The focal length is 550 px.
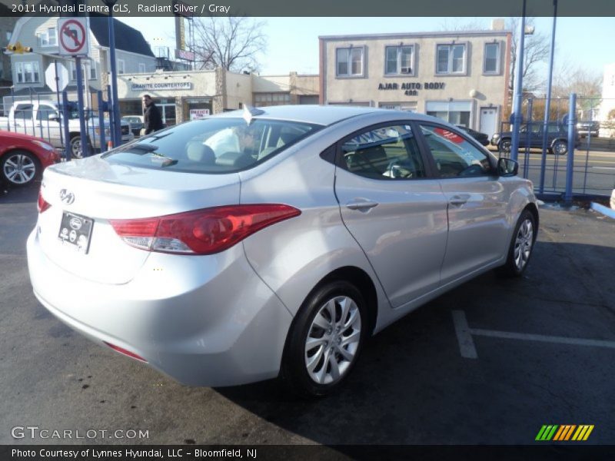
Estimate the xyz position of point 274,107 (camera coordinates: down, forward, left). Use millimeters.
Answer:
(-934, 4199, 247)

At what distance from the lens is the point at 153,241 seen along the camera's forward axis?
2.56 metres

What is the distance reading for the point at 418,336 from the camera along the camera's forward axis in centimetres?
412

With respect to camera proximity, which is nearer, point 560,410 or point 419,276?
point 560,410

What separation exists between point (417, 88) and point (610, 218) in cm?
3011

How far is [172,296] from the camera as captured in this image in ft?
8.18

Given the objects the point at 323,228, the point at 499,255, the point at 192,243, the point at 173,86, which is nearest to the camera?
the point at 192,243

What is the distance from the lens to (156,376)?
347cm

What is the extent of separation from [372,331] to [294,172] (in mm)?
1195

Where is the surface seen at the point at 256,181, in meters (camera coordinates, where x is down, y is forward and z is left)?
(-0.25, 2.80, 0.26)

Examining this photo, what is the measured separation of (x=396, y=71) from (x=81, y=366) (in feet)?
119

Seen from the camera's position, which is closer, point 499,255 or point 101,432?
point 101,432

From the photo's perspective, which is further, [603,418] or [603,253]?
[603,253]

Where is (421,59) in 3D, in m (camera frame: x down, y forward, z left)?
(-11.36, 36.84, -7.58)

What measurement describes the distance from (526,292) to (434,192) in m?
1.88

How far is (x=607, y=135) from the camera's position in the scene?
11.5 metres

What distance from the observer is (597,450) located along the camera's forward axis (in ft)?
9.12

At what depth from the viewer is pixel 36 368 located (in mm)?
3529

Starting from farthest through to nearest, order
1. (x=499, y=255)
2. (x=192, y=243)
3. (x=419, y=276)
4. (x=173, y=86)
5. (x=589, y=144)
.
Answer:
(x=173, y=86) > (x=589, y=144) > (x=499, y=255) > (x=419, y=276) > (x=192, y=243)

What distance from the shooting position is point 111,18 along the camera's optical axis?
1092 cm

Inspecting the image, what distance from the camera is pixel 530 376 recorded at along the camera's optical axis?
3.50 metres

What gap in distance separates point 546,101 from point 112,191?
39.8 ft

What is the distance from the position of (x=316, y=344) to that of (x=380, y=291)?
0.63 meters
